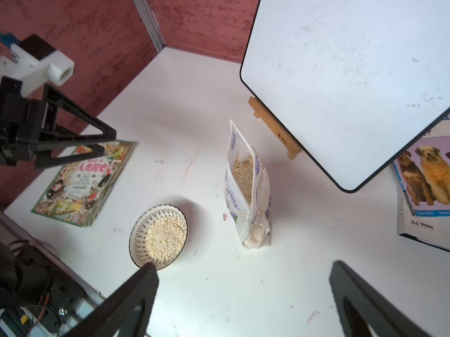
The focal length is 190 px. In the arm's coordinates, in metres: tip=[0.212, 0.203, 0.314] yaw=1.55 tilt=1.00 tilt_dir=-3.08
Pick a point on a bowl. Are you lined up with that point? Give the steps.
Bowl: pixel (163, 211)
Spot straight below the gripper: (261, 282)
Error right in the image ≈ -0.203 m
Error up in the image ≈ 0.120 m
Image right, in the arm's axes = (cos(yaw), sin(yaw)) = (cos(1.55), sin(1.55)) = (0.021, 1.000)
Image up, in the arm's axes = (-sin(yaw), cos(yaw)) = (-1.000, 0.021)
Move = error right × image right + error up × image up = -0.203 × (0.021, 1.000) + 0.120 × (-1.000, 0.021) = (-0.124, -0.200) m
New position = tip + move = (0.212, 0.203) + (-0.124, -0.200) = (0.088, 0.003) m
Distance to move = √((-0.124)² + (-0.200)²) = 0.235 m
Lined up (within 0.02 m)? 0.235 ≥ 0.02, so no
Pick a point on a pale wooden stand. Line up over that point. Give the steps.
Pale wooden stand: pixel (262, 114)
Spot straight below the gripper: (261, 282)
Error right in the image ≈ 0.018 m
Error up in the image ≈ 0.346 m
Image right, in the arm's axes = (cos(yaw), sin(yaw)) = (cos(1.55), sin(1.55)) = (0.021, 1.000)
Image up, in the arm's axes = (-sin(yaw), cos(yaw)) = (-1.000, 0.021)
Move = error right × image right + error up × image up = 0.018 × (0.021, 1.000) + 0.346 × (-1.000, 0.021) = (-0.346, 0.025) m
New position = tip + move = (0.212, 0.203) + (-0.346, 0.025) = (-0.134, 0.228) m
Distance to move = √((-0.346)² + 0.025²) = 0.347 m
Lined up before moving (within 0.02 m)? 0.347 ≥ 0.02, so no
